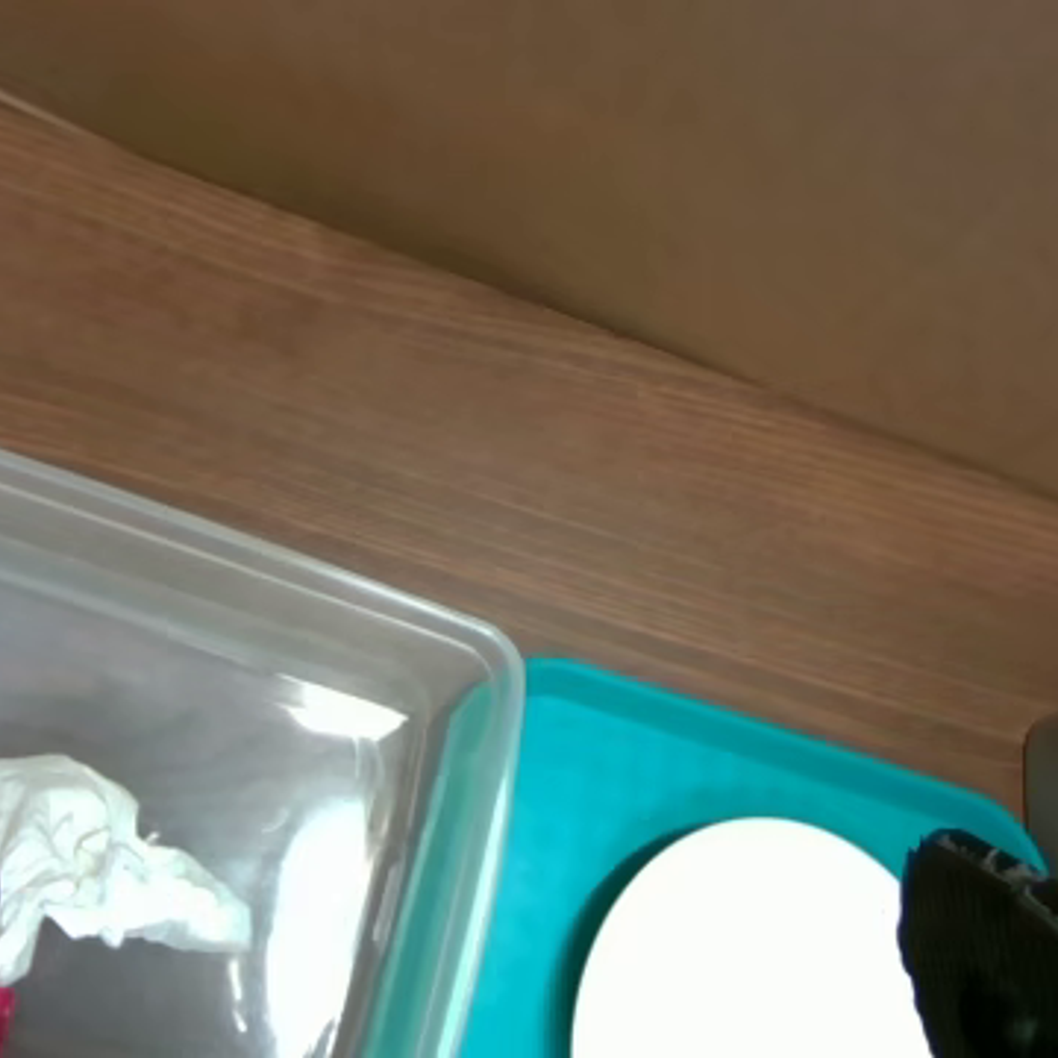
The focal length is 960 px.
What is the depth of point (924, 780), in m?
0.455
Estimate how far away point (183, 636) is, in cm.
39.2
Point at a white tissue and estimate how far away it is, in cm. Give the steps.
Pixel: (119, 886)
Edges: (77, 762), (103, 943)
Size in pixels = √((103 - 77)² + (943 - 762)²) = 183 px
True size ≈ 6.0 cm
Depth = focal length · true size / size in pixels = 960 · 6.0 / 183 = 31.5 cm
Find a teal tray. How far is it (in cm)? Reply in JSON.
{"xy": [648, 765], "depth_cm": 43.1}
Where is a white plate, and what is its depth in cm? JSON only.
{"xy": [747, 944], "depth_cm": 41.2}
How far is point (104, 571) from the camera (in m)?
0.376
